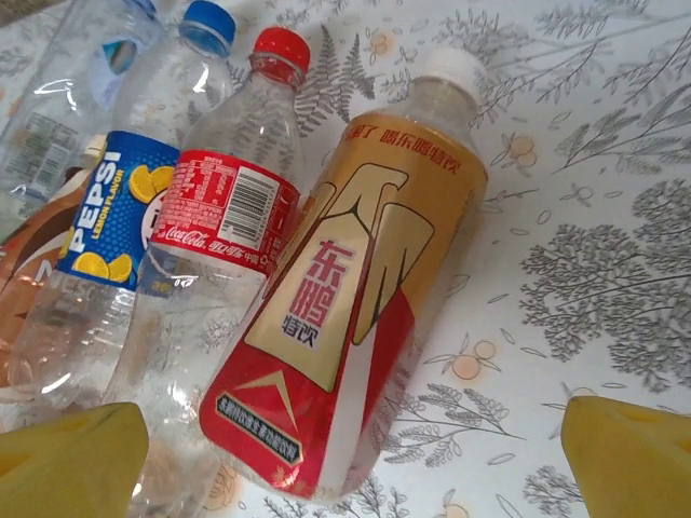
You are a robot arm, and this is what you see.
The spot at pixel (478,126) sits 0.211 m from the camera.
Between the red-label bottle near (221,216) and the gold bottle near (356,291), the greater distance from the camera belongs to the red-label bottle.
How much farther the blue-label bottle near (113,205) is than the spot at pixel (615,370) from the camera: 0.041 m.
Seen from the camera, of the spot at pixel (77,427) and the spot at pixel (290,460) the further one is the spot at pixel (290,460).
Of the spot at pixel (106,359) and the spot at pixel (542,445), the camera is closer to the spot at pixel (542,445).
From the viewpoint of this photo, the spot at pixel (305,454) is 0.134 m away.
